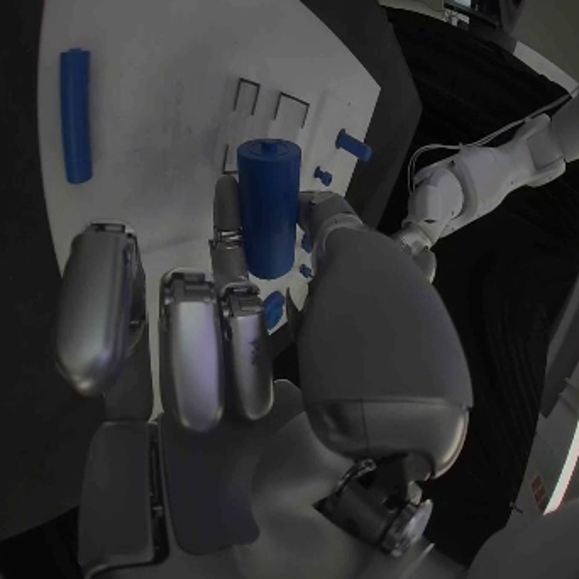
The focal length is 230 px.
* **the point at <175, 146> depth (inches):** 4.7
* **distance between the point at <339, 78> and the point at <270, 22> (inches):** 4.6
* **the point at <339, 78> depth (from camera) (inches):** 8.0
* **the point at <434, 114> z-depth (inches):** 38.8
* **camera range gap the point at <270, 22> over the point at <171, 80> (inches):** 0.8
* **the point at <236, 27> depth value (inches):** 4.0
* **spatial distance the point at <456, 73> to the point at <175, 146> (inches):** 59.9
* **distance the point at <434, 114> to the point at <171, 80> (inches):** 56.5
